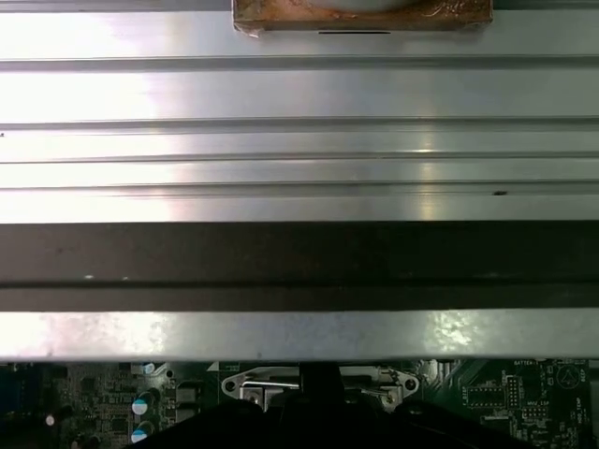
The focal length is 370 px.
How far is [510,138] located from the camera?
23.0 centimetres

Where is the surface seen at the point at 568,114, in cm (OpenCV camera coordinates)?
(17.0, -7.1, 23.0)

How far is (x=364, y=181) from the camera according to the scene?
229 millimetres

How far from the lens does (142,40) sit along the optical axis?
9.01 inches

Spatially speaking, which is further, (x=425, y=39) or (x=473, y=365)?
(x=425, y=39)

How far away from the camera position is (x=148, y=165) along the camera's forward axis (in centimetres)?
23.0

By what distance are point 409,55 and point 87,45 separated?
20.0 centimetres

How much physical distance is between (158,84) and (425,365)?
225 millimetres

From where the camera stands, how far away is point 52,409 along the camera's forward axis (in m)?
0.192

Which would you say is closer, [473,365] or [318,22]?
[473,365]

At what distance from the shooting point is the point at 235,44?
229 millimetres

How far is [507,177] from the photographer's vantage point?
9.08 inches

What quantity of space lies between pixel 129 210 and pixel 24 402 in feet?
0.373

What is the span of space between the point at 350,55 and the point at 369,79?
19mm

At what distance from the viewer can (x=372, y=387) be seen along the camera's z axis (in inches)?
7.52

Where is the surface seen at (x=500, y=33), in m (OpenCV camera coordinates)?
(0.128, -0.123, 0.231)

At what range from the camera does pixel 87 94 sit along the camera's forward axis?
228 mm

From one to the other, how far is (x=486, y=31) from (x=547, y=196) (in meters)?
0.111

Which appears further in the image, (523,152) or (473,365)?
(523,152)

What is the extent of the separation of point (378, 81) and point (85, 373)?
0.236 meters

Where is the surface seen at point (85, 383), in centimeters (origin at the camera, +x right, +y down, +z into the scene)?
(-11.1, 8.2, 19.3)
